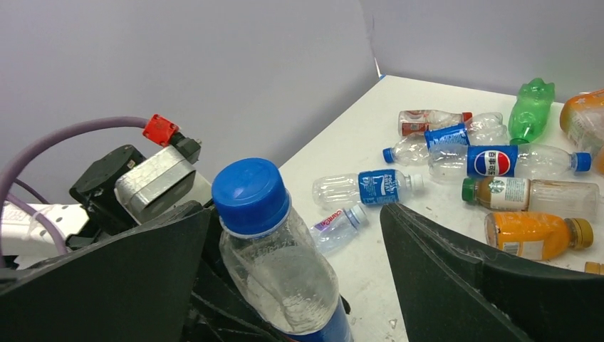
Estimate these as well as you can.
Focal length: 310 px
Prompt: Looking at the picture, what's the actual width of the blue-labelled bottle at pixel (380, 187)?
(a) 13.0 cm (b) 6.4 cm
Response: (b) 6.4 cm

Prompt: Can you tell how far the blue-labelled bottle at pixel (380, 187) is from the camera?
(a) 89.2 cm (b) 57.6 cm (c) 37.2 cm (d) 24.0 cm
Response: (b) 57.6 cm

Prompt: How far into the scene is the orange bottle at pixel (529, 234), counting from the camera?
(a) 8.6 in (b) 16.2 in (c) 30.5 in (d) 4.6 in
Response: (b) 16.2 in

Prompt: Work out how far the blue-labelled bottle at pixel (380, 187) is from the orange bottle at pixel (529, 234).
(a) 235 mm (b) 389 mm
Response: (a) 235 mm

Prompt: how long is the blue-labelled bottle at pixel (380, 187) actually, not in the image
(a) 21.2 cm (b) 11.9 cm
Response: (a) 21.2 cm

